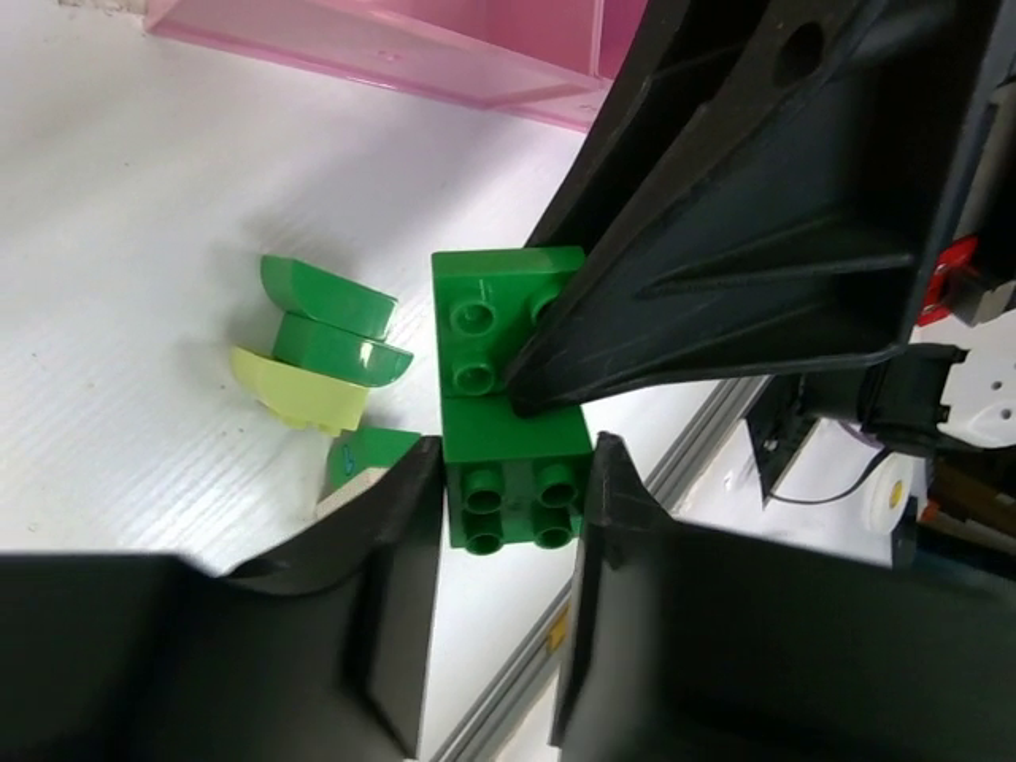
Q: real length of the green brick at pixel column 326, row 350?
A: Around 5.2 centimetres.
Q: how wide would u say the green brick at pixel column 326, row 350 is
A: Around 1.9 centimetres.
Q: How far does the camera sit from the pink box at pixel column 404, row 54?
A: Around 22.3 centimetres.
